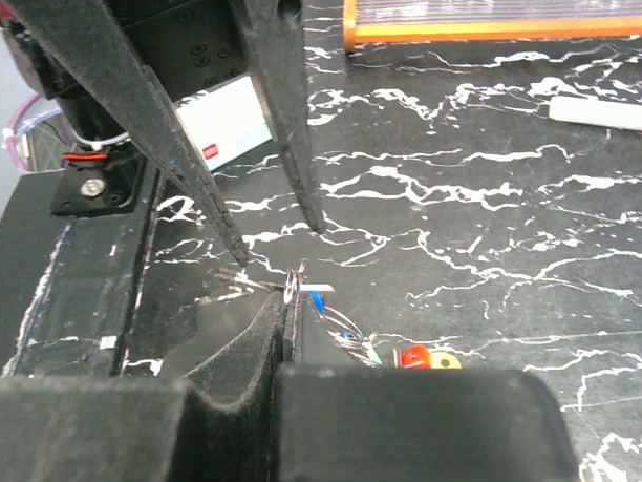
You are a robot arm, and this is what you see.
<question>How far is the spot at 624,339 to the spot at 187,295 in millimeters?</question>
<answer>279</answer>
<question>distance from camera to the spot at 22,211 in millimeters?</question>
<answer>373</answer>
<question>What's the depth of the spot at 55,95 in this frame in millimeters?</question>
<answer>344</answer>
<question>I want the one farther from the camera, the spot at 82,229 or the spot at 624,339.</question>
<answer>spot at 82,229</answer>
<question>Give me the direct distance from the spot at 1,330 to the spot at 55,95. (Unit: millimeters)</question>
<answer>178</answer>
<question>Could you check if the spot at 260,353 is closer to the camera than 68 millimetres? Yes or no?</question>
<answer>No</answer>
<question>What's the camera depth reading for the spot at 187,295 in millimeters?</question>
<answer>312</answer>
